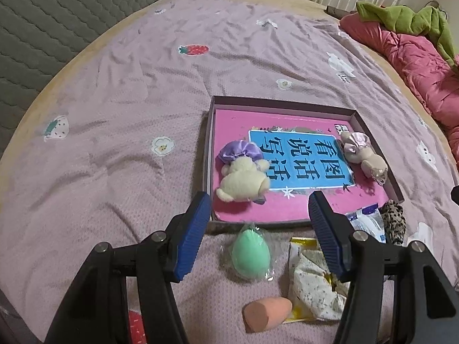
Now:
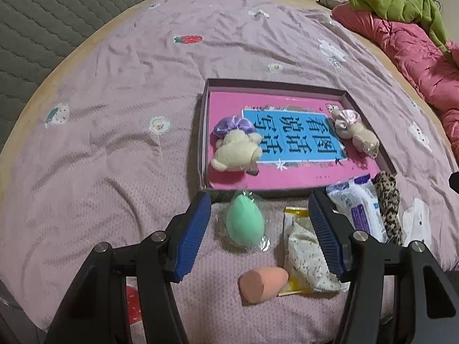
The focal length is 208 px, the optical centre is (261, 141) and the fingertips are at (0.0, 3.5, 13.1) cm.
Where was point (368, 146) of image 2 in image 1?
[377, 172]
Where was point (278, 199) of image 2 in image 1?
[285, 230]
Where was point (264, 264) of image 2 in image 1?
[268, 294]
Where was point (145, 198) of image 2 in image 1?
[148, 226]
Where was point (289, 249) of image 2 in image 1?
[294, 280]
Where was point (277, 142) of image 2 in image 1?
[285, 167]
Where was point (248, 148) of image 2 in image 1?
[255, 178]
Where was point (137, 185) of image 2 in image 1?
[139, 212]
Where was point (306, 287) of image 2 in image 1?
[309, 316]
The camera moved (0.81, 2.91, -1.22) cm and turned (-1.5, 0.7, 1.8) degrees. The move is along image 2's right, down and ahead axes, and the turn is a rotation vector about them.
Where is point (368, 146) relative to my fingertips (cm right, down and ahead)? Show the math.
Same point in image 1: (377, 172)
Lens distortion: too large to triangulate
Depth ≈ 31.4 cm
Right of the camera ≈ 17.9 cm
Down from the camera ≈ 0.7 cm
From the fingertips = (right, down, depth) - fingertips = (17.9, 0.7, 31.4) - (0.0, 3.5, 13.1) = (17.9, -2.8, 18.3) cm
Is that point where the fingertips would close? no
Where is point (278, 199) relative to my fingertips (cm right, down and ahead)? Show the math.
Same point in image 1: (285, 230)
Lens distortion: too large to triangulate
Depth ≈ 25.3 cm
Right of the camera ≈ 2.2 cm
Down from the camera ≈ 7.3 cm
From the fingertips = (right, down, depth) - fingertips = (2.2, 7.3, 25.3) - (0.0, 3.5, 13.1) = (2.2, 3.8, 12.2) cm
Is that point where the fingertips would close? no
